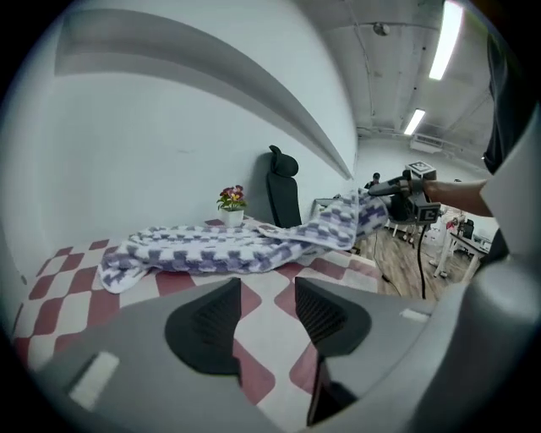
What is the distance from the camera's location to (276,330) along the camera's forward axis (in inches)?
5.40

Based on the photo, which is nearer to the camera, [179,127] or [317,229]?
[317,229]

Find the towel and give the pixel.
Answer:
[221, 246]

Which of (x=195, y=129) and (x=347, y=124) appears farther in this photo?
(x=347, y=124)

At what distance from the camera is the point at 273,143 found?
786 mm

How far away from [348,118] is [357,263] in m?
2.689

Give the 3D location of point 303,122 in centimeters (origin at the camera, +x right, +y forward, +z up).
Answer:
(27.4, 88.5, 77.1)

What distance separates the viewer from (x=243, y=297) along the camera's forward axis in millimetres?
188

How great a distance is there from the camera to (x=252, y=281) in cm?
22.7

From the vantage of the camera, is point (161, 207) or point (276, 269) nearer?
point (276, 269)

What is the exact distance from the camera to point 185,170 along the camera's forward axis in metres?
0.440

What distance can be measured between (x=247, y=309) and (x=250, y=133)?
0.766m

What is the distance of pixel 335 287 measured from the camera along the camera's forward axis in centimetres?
7.0

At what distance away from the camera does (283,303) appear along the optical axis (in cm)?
18.5

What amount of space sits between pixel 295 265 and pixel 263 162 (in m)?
0.665

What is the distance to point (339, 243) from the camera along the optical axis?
262 mm

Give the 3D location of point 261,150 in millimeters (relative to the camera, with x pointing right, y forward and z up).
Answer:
(-53, 723, 404)

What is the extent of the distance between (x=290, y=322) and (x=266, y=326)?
0.035 meters
